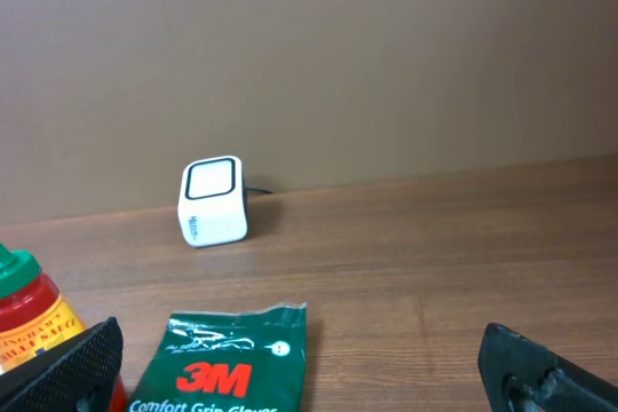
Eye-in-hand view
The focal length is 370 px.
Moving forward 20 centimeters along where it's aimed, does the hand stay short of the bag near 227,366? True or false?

false

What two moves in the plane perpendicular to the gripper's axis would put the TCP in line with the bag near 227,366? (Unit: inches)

left 2.4 inches, then down 6.9 inches

